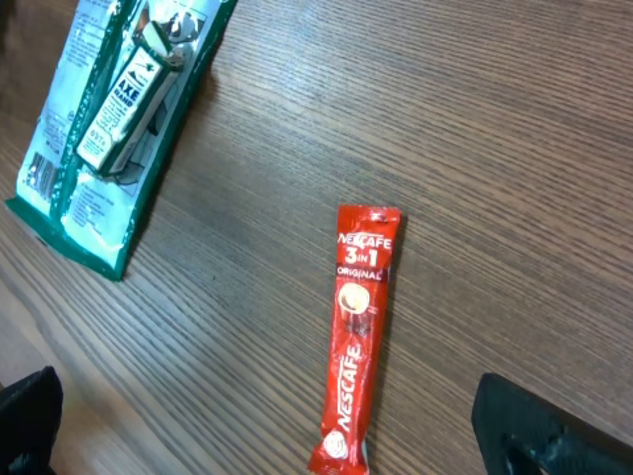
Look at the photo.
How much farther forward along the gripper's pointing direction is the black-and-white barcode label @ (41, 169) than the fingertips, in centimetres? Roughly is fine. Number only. 27
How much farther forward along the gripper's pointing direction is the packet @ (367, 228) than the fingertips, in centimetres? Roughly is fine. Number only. 14
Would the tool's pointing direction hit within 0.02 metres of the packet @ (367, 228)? no
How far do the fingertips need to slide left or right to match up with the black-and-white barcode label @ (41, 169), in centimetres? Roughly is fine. left: 19
